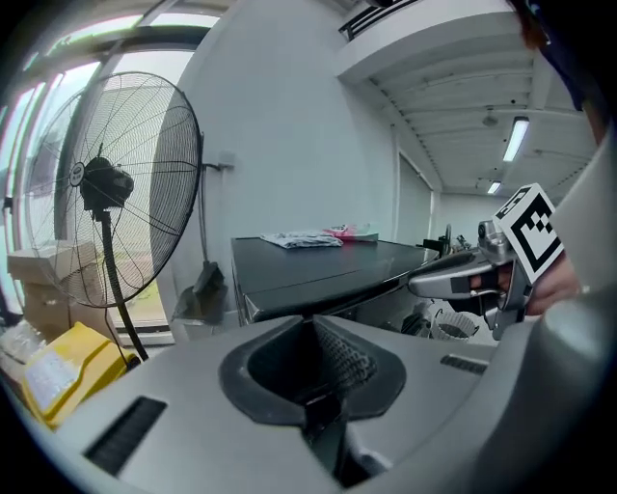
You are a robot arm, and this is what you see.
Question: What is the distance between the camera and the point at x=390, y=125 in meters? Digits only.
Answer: 1.713

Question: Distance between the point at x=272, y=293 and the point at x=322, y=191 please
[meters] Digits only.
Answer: 1.058

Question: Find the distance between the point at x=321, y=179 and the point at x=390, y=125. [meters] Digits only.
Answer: 1.917

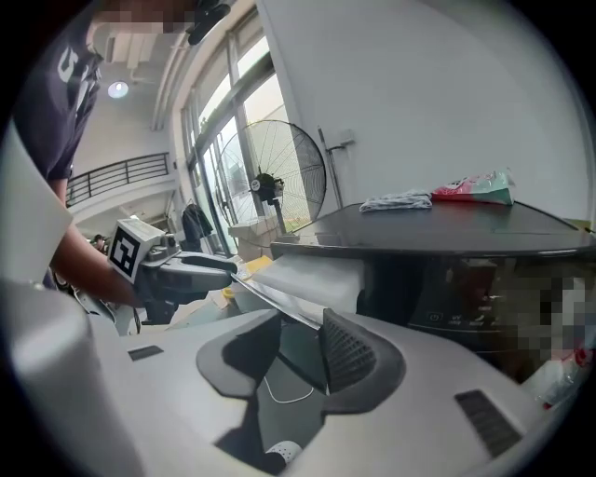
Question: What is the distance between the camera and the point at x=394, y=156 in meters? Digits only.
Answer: 0.630

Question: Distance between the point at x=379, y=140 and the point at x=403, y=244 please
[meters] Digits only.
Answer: 0.832

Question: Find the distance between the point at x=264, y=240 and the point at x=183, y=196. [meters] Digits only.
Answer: 3.492

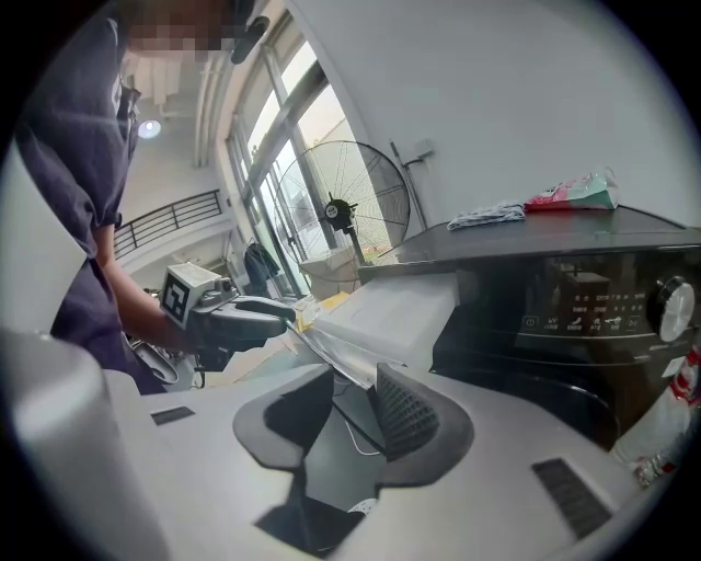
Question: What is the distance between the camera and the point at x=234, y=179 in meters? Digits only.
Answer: 3.299

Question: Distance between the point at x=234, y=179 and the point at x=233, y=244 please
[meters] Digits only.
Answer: 1.927

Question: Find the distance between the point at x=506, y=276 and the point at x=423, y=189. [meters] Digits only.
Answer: 0.862

